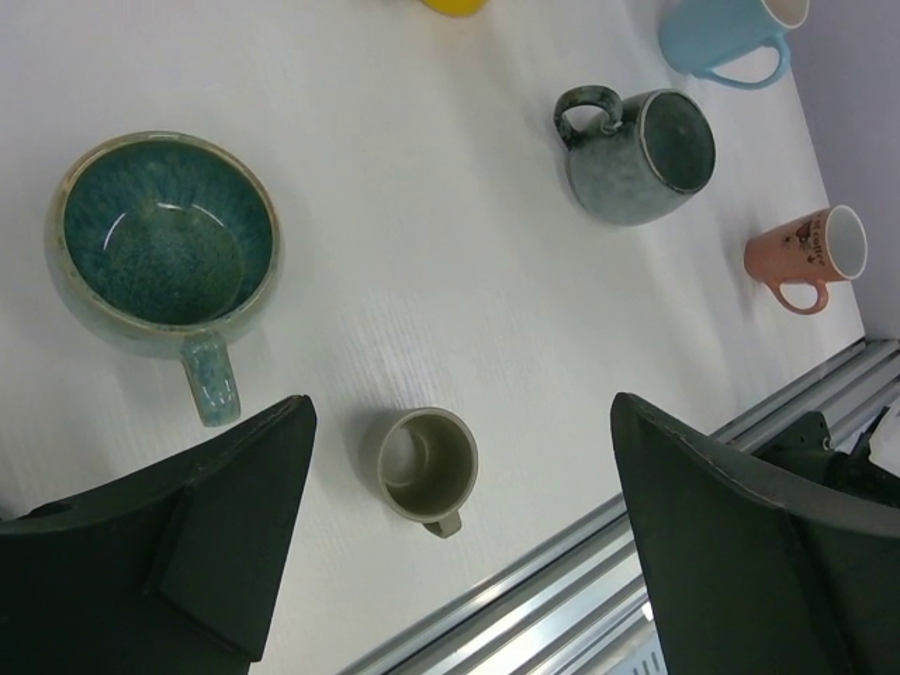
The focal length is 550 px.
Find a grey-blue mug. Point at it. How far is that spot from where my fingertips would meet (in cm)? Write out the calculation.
Where the fingertips would meet: at (460, 409), depth ~ 14.9 cm
Grey-blue mug: at (163, 239), depth ~ 30.5 cm
Ahead = object depth - fingertip depth = 30.5 - 14.9 = 15.6 cm
Right of the fingertips ~ -16.5 cm
Down from the fingertips ~ -7.4 cm
Distance = sqrt(ahead**2 + right**2 + down**2) = sqrt(15.6**2 + (-16.5)**2 + (-7.4)**2) = 23.9 cm
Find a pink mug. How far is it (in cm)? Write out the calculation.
Location: (820, 246)
Opposite edges: (792, 223), (829, 297)
Span in pixels = sqrt((829 - 792)**2 + (297 - 223)**2) = 83 px
Physical span ~ 7.7 cm
Depth = focal length * physical span / span in pixels = 550 * 7.7 / 83 = 51.0 cm
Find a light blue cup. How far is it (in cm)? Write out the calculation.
Location: (708, 34)
Opposite edges: (661, 45), (788, 45)
Span in pixels = 788 - 661 = 127 px
Physical span ~ 11.0 cm
Depth = focal length * physical span / span in pixels = 550 * 11.0 / 127 = 47.6 cm
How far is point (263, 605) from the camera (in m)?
0.11
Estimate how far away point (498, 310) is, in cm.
41.5
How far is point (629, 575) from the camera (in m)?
0.45
